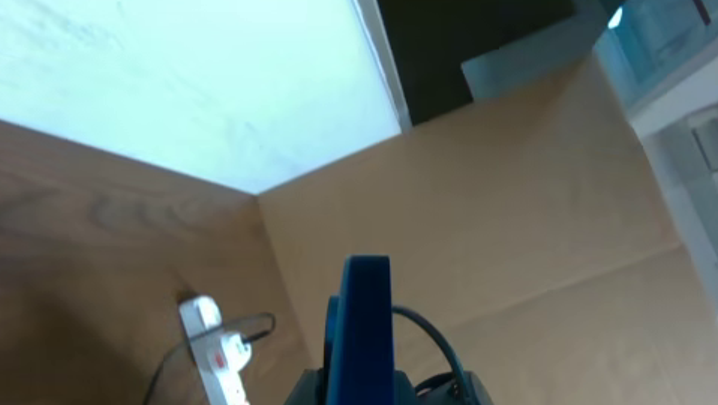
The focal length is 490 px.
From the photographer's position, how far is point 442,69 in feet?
3.275

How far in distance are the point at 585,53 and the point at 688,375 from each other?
25.10 inches

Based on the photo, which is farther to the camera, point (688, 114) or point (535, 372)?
point (688, 114)

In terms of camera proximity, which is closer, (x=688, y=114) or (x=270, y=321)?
(x=270, y=321)

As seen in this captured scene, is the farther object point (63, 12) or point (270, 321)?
point (270, 321)

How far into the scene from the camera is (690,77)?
6.812ft

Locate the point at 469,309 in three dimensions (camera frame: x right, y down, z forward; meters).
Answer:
(0.222, 0.215, 0.966)

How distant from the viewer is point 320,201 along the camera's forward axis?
1.061 m

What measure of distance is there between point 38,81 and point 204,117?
208mm

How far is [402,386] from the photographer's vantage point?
8.3cm

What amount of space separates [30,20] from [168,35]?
0.105 meters

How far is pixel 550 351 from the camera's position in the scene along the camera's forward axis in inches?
36.33

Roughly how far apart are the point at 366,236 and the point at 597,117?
509 millimetres

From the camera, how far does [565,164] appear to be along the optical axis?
3.108ft

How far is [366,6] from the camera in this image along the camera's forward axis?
54.2 centimetres

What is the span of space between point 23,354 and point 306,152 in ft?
1.980

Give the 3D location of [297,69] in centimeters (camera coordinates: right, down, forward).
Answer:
(-7.3, -15.7, 58.6)

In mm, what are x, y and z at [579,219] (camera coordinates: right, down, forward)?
(423, 34, 933)

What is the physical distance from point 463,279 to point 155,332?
60.5cm

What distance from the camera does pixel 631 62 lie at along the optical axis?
10.274 ft

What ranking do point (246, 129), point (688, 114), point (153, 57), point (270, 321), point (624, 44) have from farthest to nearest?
point (624, 44) → point (688, 114) → point (270, 321) → point (246, 129) → point (153, 57)

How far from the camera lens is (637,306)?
2.940 ft

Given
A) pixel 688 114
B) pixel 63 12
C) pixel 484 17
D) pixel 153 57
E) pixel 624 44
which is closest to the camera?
pixel 63 12
